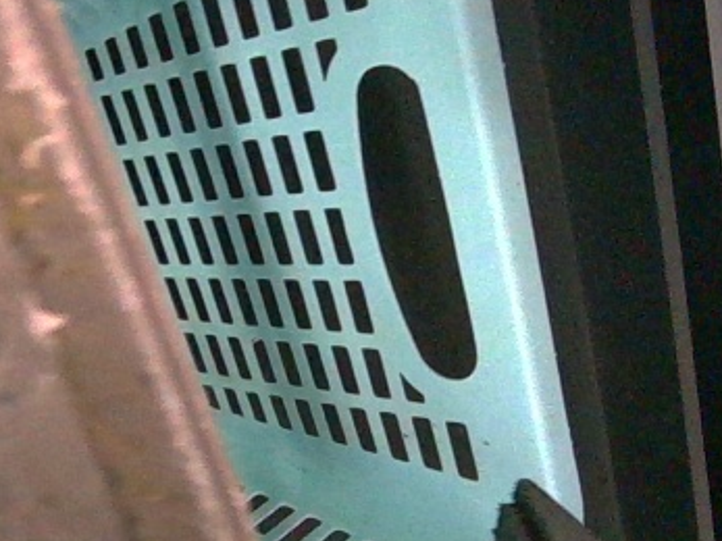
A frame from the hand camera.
Which is closer to where the photo was taken from, the basket wall seen at [300, 132] or the point at [134, 92]? Answer: Should be the basket wall seen at [300, 132].
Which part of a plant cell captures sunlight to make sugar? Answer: The chloroplast
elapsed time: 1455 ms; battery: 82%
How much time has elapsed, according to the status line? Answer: 1455 ms
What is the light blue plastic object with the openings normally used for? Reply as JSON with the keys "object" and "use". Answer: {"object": "plastic basket", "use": "storing and carrying things"}
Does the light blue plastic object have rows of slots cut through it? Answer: Yes, it has many rows of narrow slots.
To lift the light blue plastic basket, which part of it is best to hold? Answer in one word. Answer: Handle
